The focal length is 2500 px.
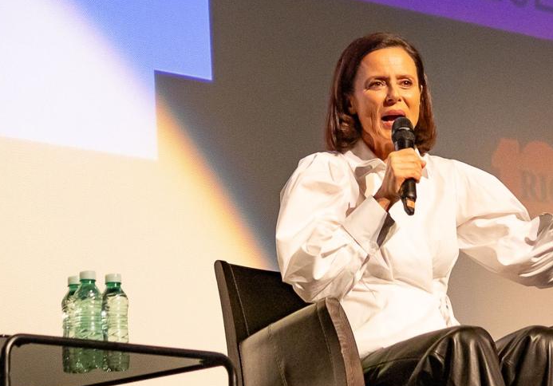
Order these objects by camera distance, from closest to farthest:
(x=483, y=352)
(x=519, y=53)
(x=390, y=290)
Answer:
(x=483, y=352) < (x=390, y=290) < (x=519, y=53)

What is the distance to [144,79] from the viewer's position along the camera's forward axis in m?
6.32

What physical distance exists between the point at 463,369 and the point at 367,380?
0.47 meters

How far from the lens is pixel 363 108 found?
597 centimetres

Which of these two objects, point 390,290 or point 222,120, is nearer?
point 390,290

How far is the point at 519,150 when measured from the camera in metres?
7.80

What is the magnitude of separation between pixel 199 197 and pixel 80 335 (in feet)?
4.93

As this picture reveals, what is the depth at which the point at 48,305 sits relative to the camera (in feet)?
19.1

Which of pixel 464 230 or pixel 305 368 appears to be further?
pixel 464 230

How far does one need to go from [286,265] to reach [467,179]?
106 centimetres

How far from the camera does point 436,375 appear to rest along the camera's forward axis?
4.77m

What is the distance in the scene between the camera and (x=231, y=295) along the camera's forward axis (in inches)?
212

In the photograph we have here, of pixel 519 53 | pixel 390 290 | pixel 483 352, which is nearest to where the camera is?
pixel 483 352

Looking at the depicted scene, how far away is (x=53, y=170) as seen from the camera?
19.5 ft

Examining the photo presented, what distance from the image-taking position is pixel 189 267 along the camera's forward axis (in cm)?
635

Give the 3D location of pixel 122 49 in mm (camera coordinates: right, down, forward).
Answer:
(-386, -361, 6275)

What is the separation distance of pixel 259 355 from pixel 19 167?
0.92 meters

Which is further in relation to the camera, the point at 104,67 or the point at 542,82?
the point at 542,82

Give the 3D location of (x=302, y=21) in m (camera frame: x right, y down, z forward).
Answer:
(0.07, -0.48, 7.05)

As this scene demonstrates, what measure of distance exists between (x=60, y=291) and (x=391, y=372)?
1.17 metres

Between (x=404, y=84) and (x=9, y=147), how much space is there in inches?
37.3

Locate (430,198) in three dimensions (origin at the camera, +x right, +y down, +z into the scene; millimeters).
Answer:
(366, 14, 5941)

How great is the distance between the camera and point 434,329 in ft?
17.7
